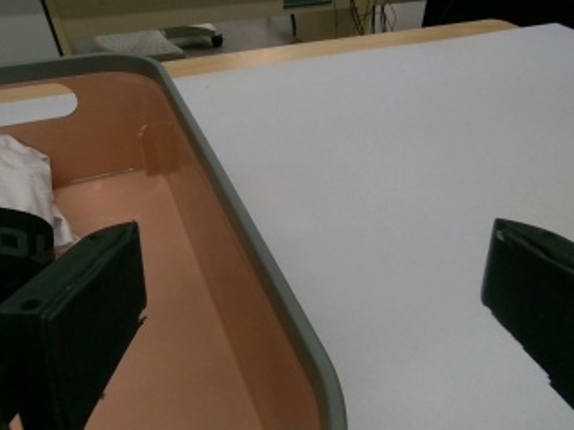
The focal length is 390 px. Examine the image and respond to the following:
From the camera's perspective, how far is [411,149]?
34.3 cm

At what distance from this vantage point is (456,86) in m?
0.44

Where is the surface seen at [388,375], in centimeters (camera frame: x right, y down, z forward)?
(5.0, 8.0, 19.6)

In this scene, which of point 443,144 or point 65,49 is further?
point 65,49

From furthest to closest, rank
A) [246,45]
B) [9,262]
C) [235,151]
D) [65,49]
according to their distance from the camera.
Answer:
[246,45] > [65,49] > [235,151] > [9,262]

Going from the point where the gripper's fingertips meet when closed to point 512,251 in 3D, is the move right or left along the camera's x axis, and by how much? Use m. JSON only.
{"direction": "right", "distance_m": 0.042}

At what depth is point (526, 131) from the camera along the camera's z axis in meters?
0.38

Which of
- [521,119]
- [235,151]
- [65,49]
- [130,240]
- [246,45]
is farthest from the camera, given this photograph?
[246,45]

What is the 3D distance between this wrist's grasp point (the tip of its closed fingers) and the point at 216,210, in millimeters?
68

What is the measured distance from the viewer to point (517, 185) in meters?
0.32

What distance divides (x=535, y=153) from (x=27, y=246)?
0.39 m

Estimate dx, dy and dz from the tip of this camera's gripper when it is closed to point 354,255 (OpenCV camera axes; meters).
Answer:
(0.038, 0.018, 0.138)

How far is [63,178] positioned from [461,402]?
0.28m

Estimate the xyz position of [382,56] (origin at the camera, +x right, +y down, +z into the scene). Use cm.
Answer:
(11.9, -19.8, 49.0)

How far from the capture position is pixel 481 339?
0.701ft

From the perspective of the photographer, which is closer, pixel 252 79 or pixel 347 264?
pixel 347 264

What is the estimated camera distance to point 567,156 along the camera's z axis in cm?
34.9

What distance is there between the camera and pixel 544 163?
0.34 meters

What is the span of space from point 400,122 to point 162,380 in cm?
30.5

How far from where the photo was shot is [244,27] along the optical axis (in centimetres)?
226.6

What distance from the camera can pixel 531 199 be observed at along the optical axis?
303 mm

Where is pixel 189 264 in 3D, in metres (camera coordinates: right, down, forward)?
(-0.060, 0.030, 0.235)

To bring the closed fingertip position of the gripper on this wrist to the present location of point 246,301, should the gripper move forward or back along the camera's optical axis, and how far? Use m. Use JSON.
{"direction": "forward", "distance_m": 0.043}

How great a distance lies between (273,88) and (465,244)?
0.819 feet

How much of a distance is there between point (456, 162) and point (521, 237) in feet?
0.89

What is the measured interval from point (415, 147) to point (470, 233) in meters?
0.10

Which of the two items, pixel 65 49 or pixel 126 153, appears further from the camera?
pixel 65 49
